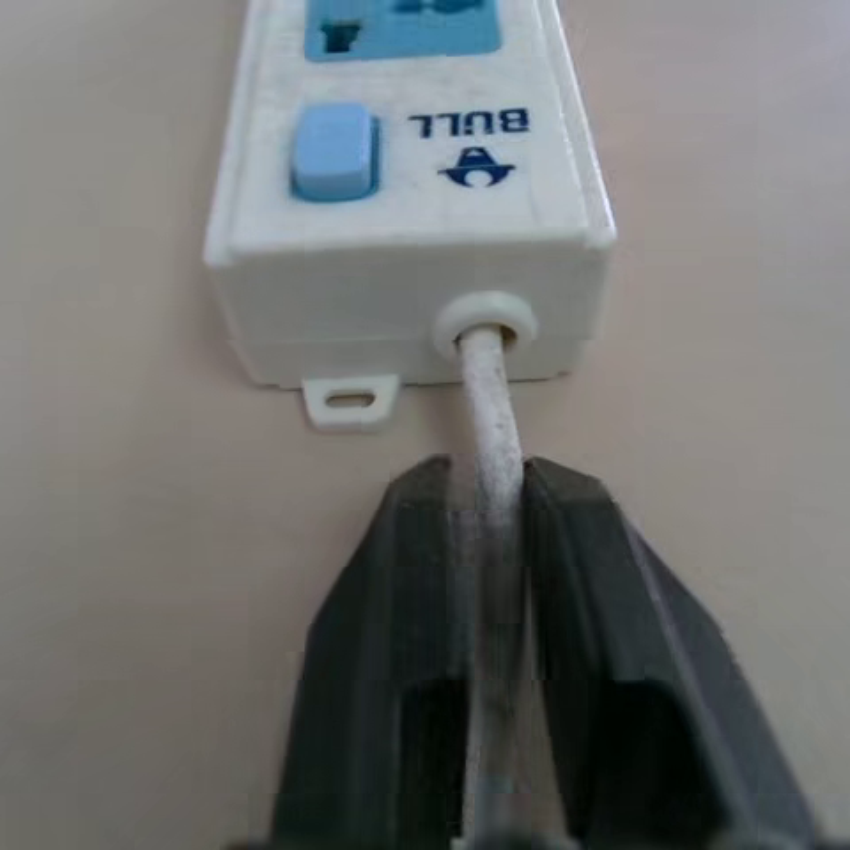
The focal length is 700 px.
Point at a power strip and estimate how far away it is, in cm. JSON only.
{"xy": [411, 195], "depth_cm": 10.4}
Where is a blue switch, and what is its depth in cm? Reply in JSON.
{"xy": [337, 133], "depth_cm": 10.6}
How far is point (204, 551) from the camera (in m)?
0.113
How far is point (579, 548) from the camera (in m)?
0.071
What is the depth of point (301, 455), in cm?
12.1
